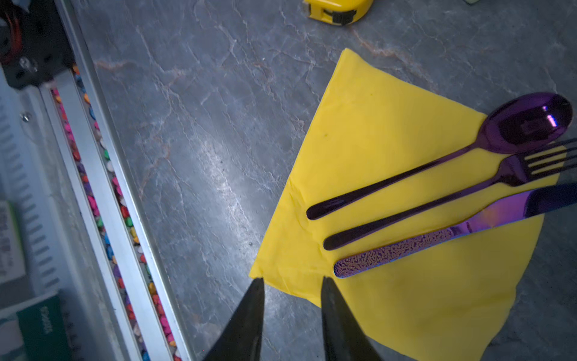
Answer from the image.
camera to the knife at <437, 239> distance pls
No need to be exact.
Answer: 0.17 m.
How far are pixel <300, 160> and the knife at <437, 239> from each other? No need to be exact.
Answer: 0.13 m.
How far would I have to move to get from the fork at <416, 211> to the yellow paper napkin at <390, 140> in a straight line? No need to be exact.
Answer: 0.06 m.
